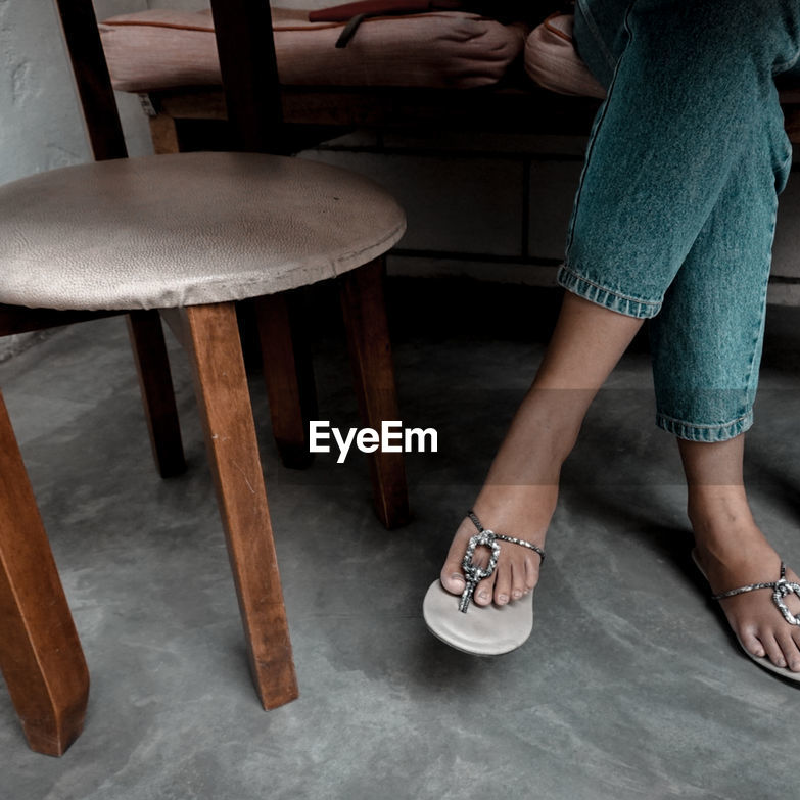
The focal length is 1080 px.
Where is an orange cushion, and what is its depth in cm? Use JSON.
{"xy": [314, 48], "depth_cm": 125.2}
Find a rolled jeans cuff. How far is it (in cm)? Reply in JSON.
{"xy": [605, 295], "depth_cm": 86.5}
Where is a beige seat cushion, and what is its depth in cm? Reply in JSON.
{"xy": [171, 230], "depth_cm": 76.7}
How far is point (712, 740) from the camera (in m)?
0.849
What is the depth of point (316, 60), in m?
1.261
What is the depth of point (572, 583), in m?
1.025
